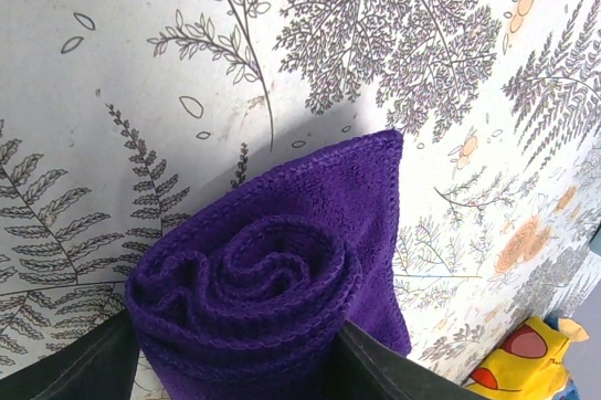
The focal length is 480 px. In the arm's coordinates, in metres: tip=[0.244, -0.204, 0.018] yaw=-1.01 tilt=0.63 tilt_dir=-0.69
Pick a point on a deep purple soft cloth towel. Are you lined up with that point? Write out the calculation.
Deep purple soft cloth towel: pixel (248, 286)
Where the gripper would land, going straight down: (226, 320)
Offset right in the image ≈ -0.001 m
Offset up in the image ≈ 0.023 m
Image right, in the arm's axes = (cos(yaw), sin(yaw)) = (cos(-1.01), sin(-1.01)) = (0.532, -0.847)
Image up, in the arm's axes = (-sin(yaw), cos(yaw)) = (0.847, 0.532)
Move = offset right * image right + offset up * image up = -0.001 * (0.532, -0.847) + 0.023 * (0.847, 0.532) = (0.019, 0.013) m
New position = tip + move = (0.244, -0.204) + (0.019, 0.013) = (0.263, -0.191) m
Distance to move = sqrt(0.019^2 + 0.013^2) = 0.023 m
Lined up (within 0.02 m)? 0.023 >= 0.02, so no
